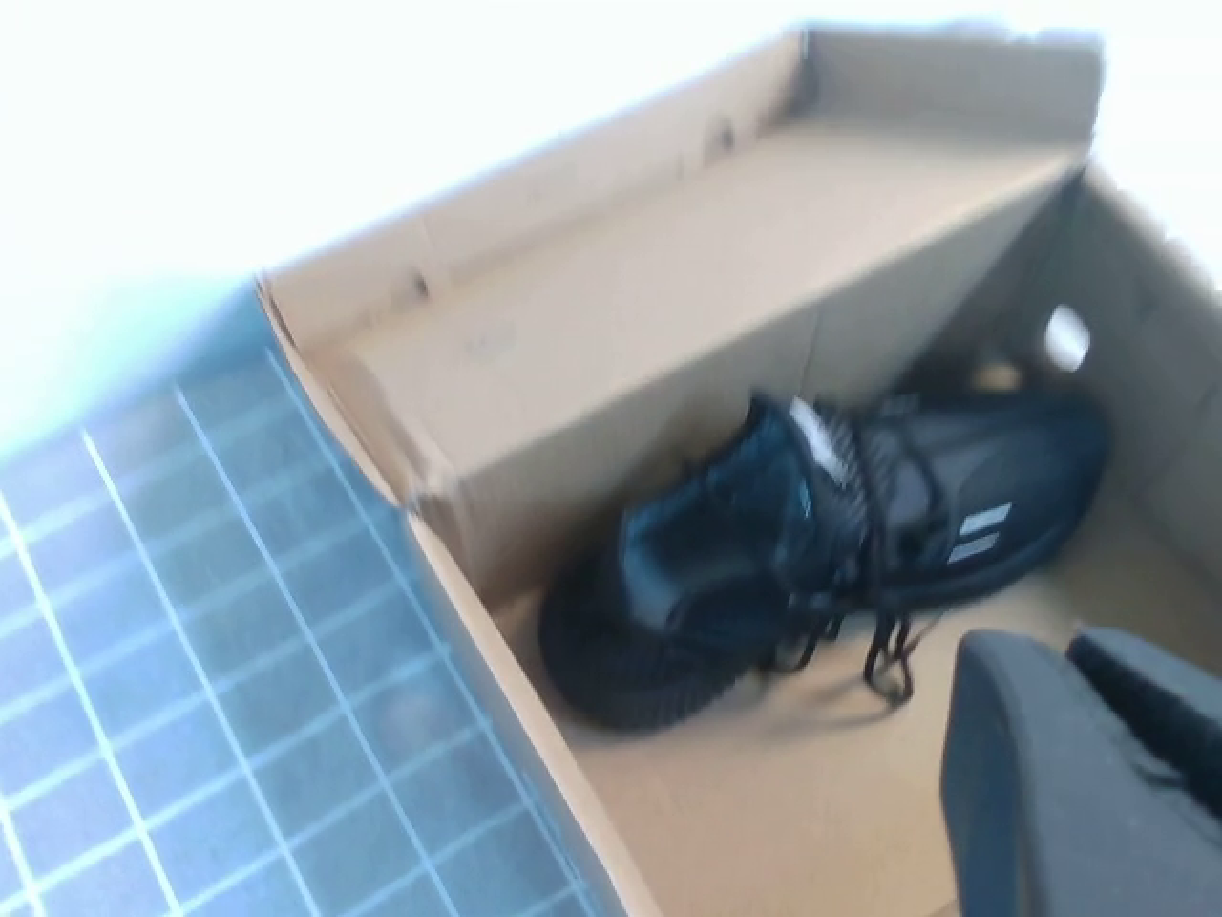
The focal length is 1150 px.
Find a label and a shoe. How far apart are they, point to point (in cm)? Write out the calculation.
Label: at (982, 520), depth ≈ 51.0 cm
Shoe: at (902, 507), depth ≈ 49.3 cm
Gap across the image ≈ 4.0 cm
Depth gap = 51.0 − 49.3 = 1.7 cm
Distance = √(gap across the image² + depth gap²) = √(4.0² + 1.7²) = 4.3 cm
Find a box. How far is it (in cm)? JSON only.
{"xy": [846, 211], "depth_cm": 52.1}
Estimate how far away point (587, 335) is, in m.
0.498
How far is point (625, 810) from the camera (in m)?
0.503
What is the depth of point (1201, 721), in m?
0.090
